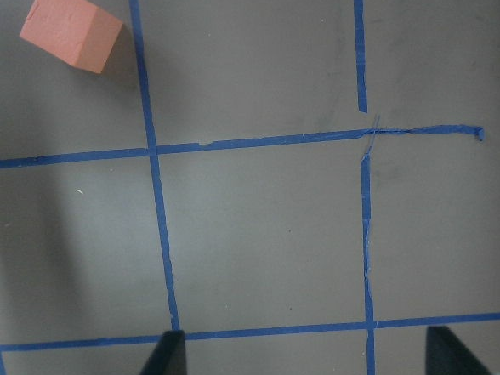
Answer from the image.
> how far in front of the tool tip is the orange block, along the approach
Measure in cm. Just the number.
24
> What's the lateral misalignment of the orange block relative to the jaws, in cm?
left by 21
